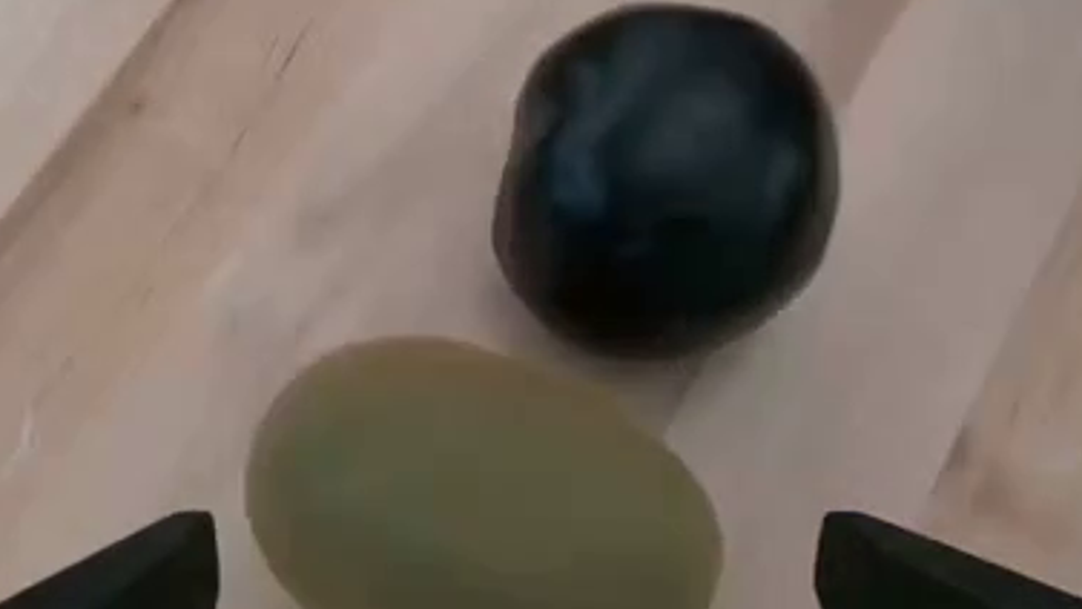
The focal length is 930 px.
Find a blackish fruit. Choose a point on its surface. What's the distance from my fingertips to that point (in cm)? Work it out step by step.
Where the fingertips would meet: at (527, 562), depth ~ 11.0 cm
Blackish fruit: at (667, 176), depth ~ 13.6 cm
Ahead = object depth - fingertip depth = 13.6 - 11.0 = 2.6 cm
Right of the fingertips ~ 2.3 cm
Down from the fingertips ~ -5.2 cm
Straight-line distance = sqrt(ahead**2 + right**2 + down**2) = sqrt(2.6**2 + 2.3**2 + (-5.2)**2) = 6.3 cm
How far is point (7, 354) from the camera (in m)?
0.184
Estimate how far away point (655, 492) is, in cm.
13.1
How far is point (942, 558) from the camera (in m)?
0.089
